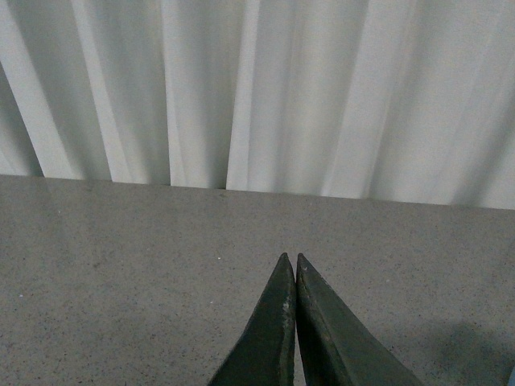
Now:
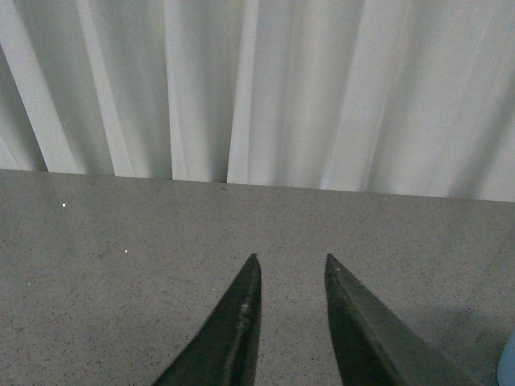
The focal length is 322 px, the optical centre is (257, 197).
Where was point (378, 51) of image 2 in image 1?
[381, 56]
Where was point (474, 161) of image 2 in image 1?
[478, 168]
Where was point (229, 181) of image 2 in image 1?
[228, 187]
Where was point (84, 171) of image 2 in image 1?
[81, 177]
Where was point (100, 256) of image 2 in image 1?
[95, 267]
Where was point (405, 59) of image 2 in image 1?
[408, 65]
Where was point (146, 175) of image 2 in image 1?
[144, 181]
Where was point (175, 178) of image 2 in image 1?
[173, 184]
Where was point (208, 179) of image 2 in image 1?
[206, 185]
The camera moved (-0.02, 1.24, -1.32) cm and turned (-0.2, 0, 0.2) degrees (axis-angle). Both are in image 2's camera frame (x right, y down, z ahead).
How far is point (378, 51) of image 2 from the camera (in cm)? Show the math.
Match in image 1: (381, 56)
Lens distortion: small
Without the rotation = (381, 56) rotated by (0.2, 0, -0.2) degrees = (381, 54)
Parallax in x = 381 - 378 = 3 px, too small to triangulate
Estimated depth ~ 53.2 cm
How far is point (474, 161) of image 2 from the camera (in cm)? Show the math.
Match in image 1: (478, 168)
Lens distortion: small
Without the rotation = (478, 168) rotated by (0.2, 0, -0.2) degrees = (478, 166)
Parallax in y = 166 - 161 = 5 px, too small to triangulate
Estimated depth ~ 65.1 cm
